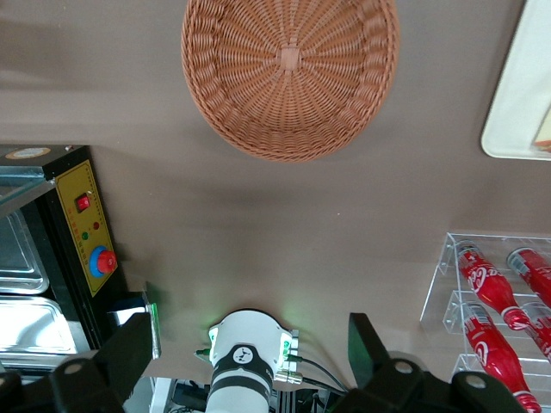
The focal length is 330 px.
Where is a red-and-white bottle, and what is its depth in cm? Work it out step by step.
Position in the image: (488, 283)
Edge pixels: (456, 249), (526, 325)
Size in pixels = sqrt((526 - 456)^2 + (325 - 249)^2) = 103 px
Real size ≈ 16.8 cm
Distance = focal length * real size / size in pixels = 330 * 16.8 / 103 = 53.8 cm
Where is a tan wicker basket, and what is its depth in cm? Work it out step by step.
Position in the image: (289, 77)
Edge pixels: (187, 80), (391, 80)
Size in pixels = 391 - 187 = 204 px
Real size ≈ 28.5 cm
Distance = focal length * real size / size in pixels = 330 * 28.5 / 204 = 46.1 cm
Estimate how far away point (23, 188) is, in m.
0.453
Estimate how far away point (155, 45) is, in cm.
50.4
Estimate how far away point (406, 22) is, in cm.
46.8
